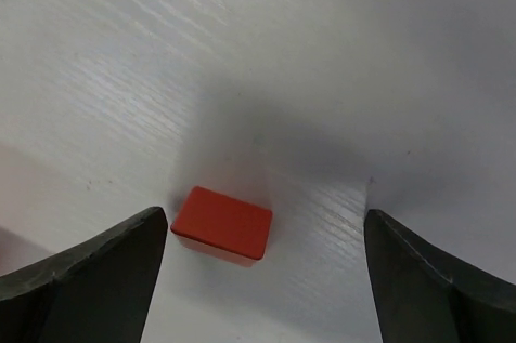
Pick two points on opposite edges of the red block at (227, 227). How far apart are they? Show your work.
Physical span ~ 3.0 cm
Opposite edges: (180, 212), (266, 241)
Span in pixels = sqrt((266 - 180)**2 + (241 - 212)**2) = 91 px
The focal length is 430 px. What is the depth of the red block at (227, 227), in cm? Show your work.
Depth = focal length * physical span / span in pixels = 430 * 3.0 / 91 = 14.2 cm
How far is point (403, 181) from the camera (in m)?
0.140
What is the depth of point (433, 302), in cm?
8.1
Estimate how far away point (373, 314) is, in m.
0.168
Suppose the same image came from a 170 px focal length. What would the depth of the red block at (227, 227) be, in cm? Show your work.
Depth = focal length * physical span / span in pixels = 170 * 3.0 / 91 = 5.6 cm
